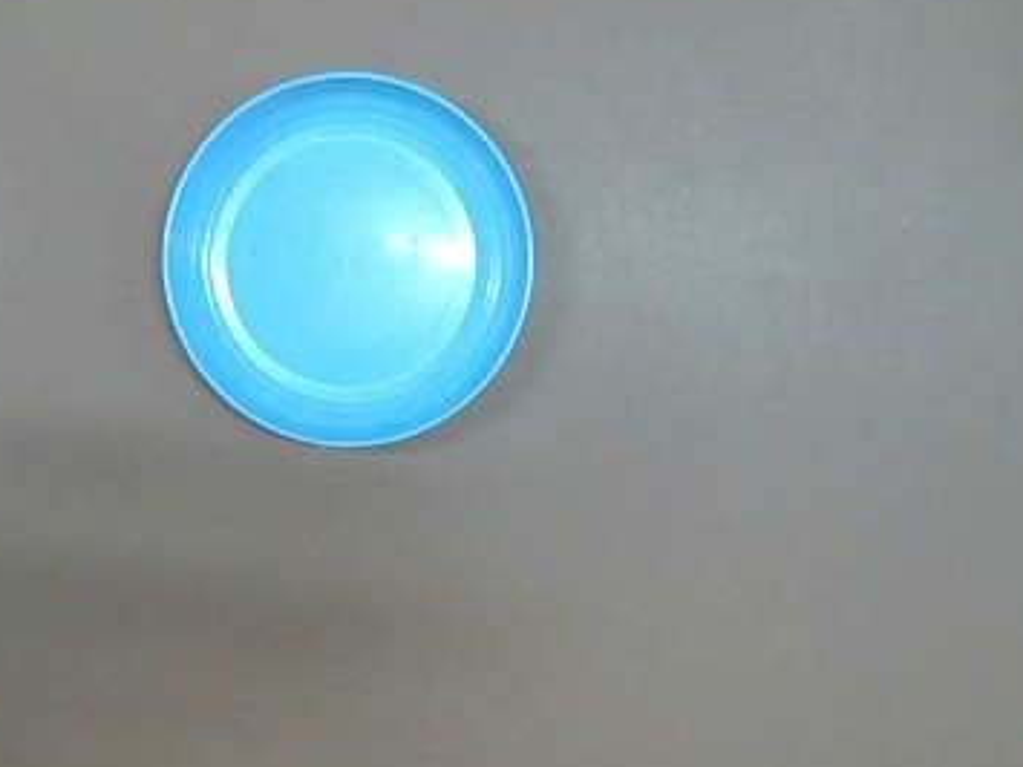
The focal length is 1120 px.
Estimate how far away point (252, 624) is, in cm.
63.0
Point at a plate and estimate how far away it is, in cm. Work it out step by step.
Pixel: (350, 260)
Opposite edges: (348, 73), (348, 448)
Size in pixels = 448 - 73 = 375 px
Actual size ≈ 19.9 cm
Depth = focal length * actual size / size in pixels = 1120 * 19.9 / 375 = 59.4 cm
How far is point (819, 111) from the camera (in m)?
0.601
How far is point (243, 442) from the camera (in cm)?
62.3
